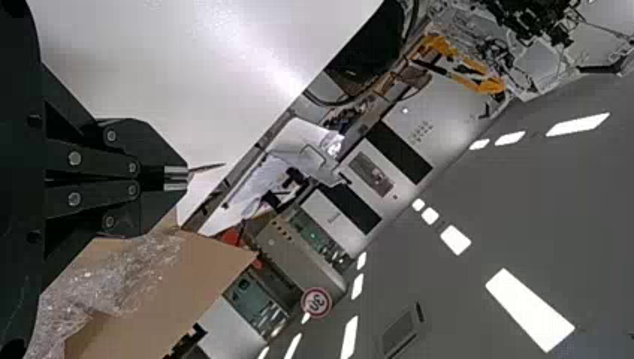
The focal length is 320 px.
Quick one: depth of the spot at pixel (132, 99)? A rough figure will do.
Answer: 29 centimetres
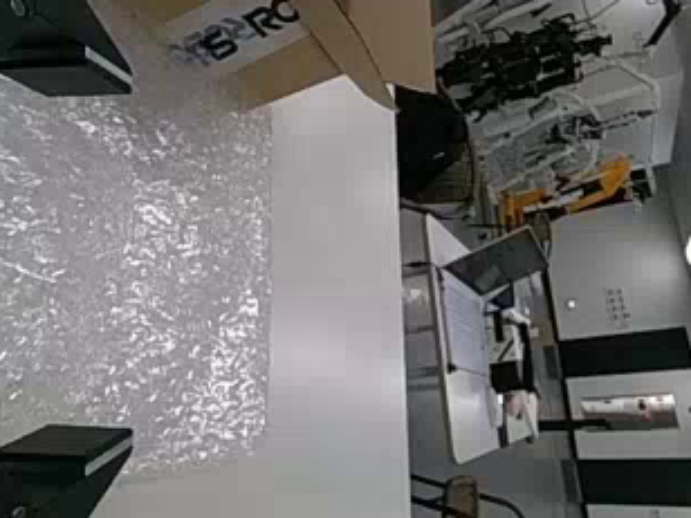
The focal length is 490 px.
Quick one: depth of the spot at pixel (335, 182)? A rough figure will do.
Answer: 55 centimetres
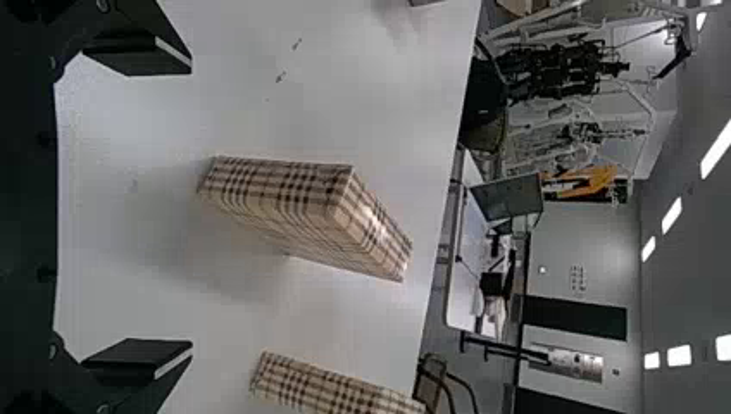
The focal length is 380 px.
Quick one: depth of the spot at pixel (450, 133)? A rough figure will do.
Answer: 72 centimetres
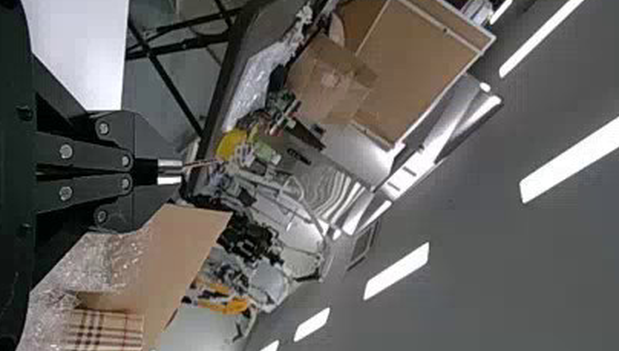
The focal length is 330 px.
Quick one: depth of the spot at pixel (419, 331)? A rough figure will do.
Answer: 293 centimetres
